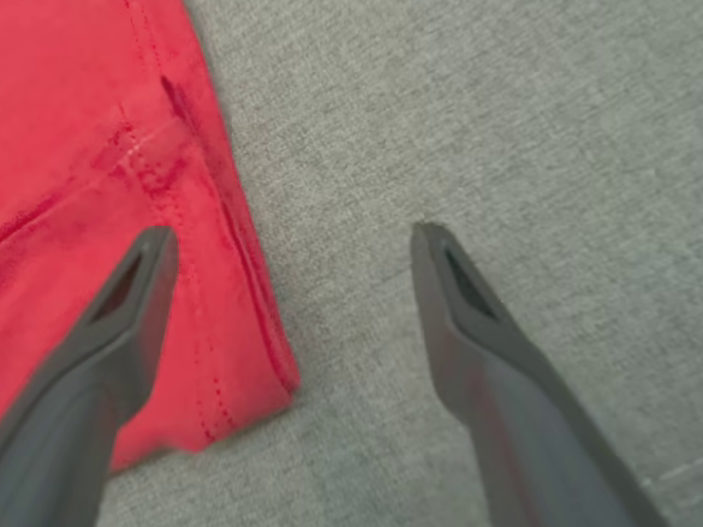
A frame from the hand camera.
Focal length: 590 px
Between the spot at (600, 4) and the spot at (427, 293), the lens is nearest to the spot at (427, 293).
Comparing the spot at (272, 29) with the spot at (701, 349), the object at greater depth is the spot at (272, 29).
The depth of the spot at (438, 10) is 5 inches.
